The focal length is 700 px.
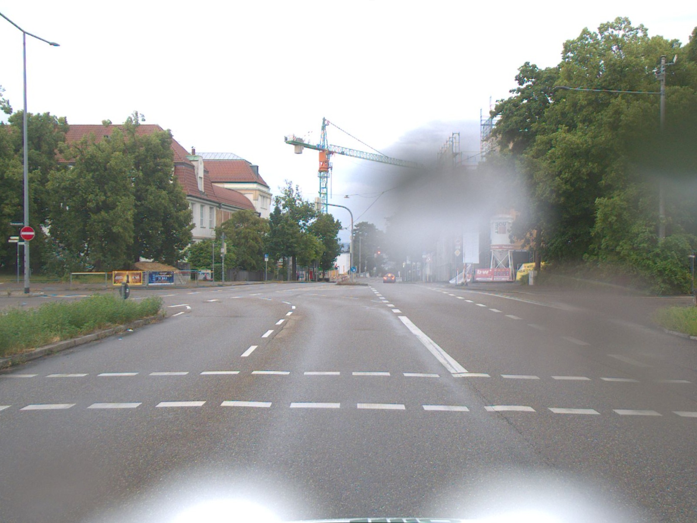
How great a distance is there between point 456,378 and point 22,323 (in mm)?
7641

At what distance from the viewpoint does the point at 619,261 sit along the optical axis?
34.4 m

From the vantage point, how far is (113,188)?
5090cm

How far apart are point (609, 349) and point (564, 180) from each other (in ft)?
85.1

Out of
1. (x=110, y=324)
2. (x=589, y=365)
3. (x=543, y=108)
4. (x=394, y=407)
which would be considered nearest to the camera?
(x=394, y=407)

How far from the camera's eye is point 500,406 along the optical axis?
7591 mm

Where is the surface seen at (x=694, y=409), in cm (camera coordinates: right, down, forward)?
(378, 155, 760)

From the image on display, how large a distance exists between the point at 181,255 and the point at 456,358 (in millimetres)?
55748

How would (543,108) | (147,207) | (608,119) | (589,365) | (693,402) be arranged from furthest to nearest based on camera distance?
(147,207) > (543,108) > (608,119) > (589,365) > (693,402)

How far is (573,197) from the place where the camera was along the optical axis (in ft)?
127

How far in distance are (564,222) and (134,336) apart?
31.9 m

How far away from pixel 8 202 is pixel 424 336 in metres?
43.3

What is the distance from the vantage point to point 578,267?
42676 mm

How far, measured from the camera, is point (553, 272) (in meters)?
46.2

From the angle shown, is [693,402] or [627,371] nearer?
[693,402]

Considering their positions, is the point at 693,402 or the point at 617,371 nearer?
the point at 693,402

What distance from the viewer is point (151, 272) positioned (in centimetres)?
4687

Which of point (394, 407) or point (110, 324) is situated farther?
point (110, 324)

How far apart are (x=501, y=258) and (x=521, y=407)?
64930mm

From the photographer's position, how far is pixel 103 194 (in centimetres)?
4987

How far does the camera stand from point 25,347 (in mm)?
11408

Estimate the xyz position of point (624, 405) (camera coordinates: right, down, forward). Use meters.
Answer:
(3.05, 1.52, 7.71)

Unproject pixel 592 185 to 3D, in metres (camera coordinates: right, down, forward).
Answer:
(14.62, -4.33, 41.67)
